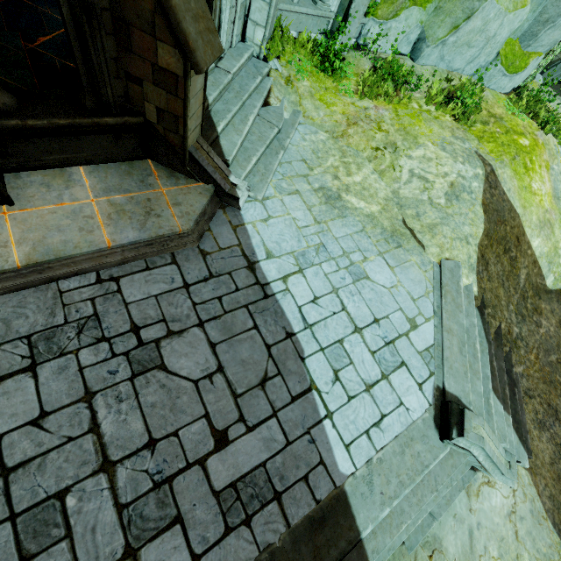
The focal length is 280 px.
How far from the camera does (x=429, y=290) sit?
653 centimetres

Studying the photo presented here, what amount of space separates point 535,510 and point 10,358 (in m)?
9.93

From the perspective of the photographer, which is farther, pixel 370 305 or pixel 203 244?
pixel 370 305

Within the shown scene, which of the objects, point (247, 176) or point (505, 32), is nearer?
point (247, 176)

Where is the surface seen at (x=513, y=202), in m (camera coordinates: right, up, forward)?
(7.24, 2.44, 8.73)

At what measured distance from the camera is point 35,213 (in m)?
4.24

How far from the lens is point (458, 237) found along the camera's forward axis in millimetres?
7371

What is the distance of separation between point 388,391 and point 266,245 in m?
3.57

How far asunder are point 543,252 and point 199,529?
1196 centimetres

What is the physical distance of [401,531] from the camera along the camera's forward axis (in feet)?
13.7

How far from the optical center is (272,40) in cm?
745

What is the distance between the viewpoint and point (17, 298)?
394cm

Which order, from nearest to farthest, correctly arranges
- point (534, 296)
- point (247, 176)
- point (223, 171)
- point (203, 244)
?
1. point (203, 244)
2. point (223, 171)
3. point (247, 176)
4. point (534, 296)

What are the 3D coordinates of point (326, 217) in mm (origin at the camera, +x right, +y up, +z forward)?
(1073, 1462, 6543)

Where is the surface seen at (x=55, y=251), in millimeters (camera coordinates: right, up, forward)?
(-3285, 429, 4098)

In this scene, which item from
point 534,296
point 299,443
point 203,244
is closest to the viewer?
point 299,443

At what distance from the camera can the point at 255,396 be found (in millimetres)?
4348

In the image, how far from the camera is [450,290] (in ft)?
21.9

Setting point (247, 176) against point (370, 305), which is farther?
point (247, 176)

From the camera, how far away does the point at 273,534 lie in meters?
3.67

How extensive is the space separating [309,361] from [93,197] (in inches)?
180

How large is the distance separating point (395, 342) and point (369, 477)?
239 centimetres

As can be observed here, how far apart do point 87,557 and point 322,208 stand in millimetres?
6710
